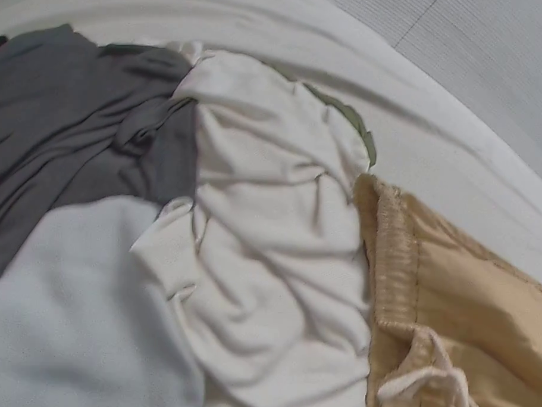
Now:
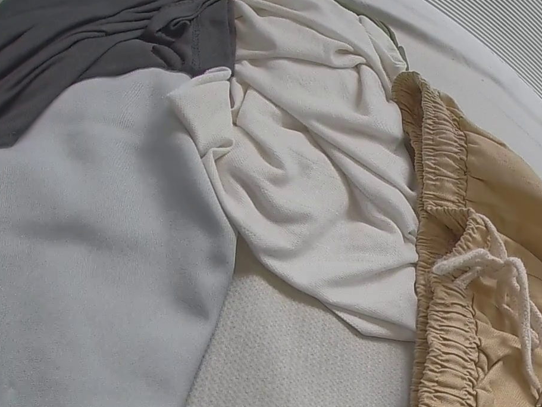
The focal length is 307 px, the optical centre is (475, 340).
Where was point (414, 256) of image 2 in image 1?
[366, 370]
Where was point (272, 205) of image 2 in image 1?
[233, 342]
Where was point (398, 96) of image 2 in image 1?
[360, 196]
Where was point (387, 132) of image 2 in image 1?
[342, 249]
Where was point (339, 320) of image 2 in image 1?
out of view
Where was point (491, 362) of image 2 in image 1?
out of view
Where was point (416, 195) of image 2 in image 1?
[369, 308]
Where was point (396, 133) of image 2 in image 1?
[352, 246]
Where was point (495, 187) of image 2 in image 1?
[445, 295]
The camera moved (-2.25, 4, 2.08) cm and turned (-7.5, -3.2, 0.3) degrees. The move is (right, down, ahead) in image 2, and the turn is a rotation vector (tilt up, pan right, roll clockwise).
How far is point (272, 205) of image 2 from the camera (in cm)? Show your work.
Same point in image 1: (233, 342)
Lens distortion: too large to triangulate
Depth ≈ 10.5 cm
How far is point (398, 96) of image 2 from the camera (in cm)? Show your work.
Same point in image 1: (360, 196)
Lens distortion: too large to triangulate
Depth ≈ 19.0 cm
